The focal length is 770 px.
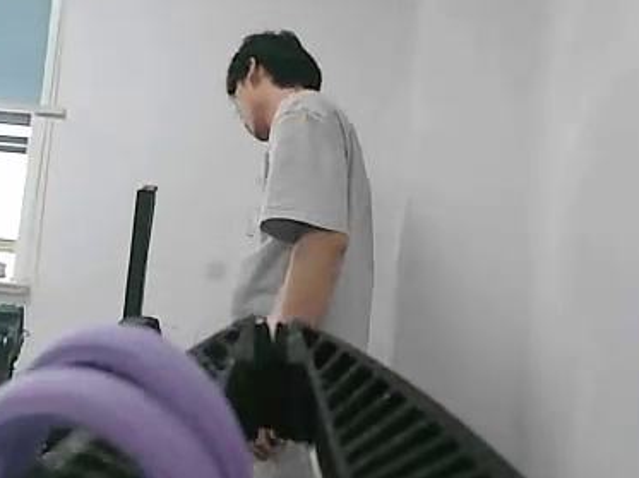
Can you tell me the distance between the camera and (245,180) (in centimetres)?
225.6

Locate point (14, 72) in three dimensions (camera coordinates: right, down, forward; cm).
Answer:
(-90.0, -49.2, 230.5)

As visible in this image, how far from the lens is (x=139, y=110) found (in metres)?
2.271

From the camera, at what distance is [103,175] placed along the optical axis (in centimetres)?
226.6

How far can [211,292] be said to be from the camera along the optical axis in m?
2.241

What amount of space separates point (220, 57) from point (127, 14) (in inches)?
11.92

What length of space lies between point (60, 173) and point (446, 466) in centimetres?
232.5

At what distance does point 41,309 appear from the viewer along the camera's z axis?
7.446ft

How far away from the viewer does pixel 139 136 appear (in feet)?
7.434

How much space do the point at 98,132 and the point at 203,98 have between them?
12.58 inches

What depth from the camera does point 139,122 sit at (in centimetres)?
226.9

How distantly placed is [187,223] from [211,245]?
95 millimetres

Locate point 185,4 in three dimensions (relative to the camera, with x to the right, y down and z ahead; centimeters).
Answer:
(-39.7, -69.8, 228.4)

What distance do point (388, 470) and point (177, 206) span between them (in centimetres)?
220.3

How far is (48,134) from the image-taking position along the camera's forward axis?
2254mm

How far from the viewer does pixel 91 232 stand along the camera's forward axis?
2260 mm

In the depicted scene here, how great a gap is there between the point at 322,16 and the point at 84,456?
7.496ft

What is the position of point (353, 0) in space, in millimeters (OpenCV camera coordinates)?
(102, -711, 2274)
